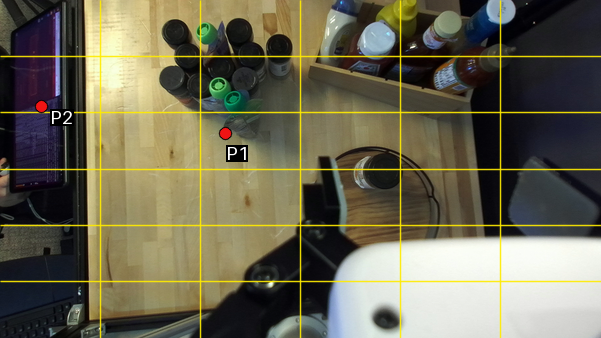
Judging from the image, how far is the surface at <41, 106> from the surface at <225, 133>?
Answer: about 14.7 inches
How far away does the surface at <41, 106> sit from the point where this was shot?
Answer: about 25.9 inches
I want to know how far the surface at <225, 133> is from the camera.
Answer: about 25.4 inches
